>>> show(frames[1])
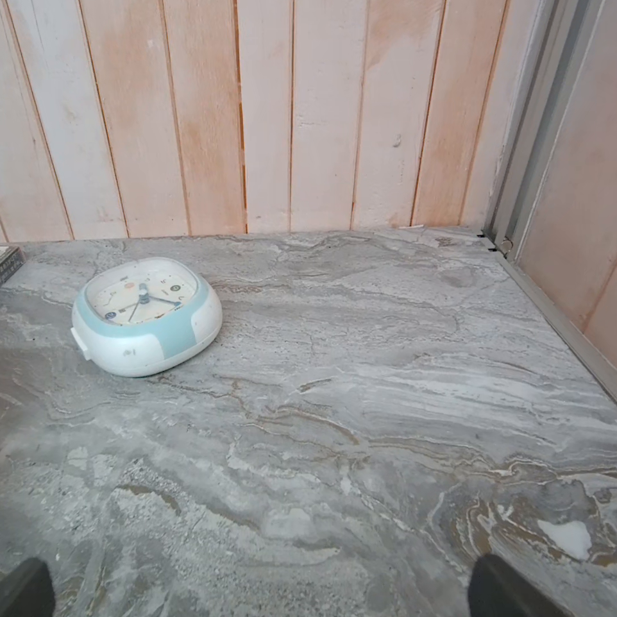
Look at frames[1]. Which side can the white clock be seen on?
Left.

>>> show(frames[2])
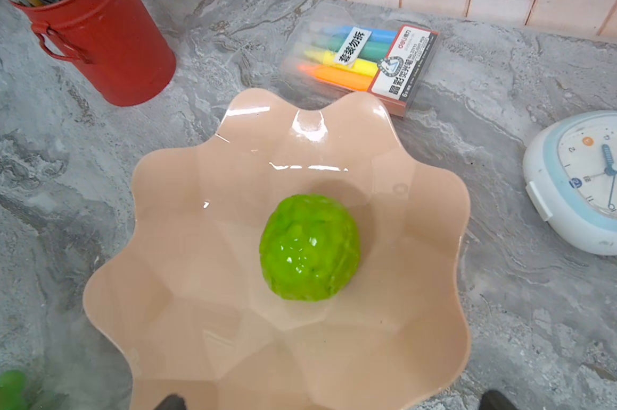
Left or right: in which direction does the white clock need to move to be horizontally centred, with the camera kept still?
Left.

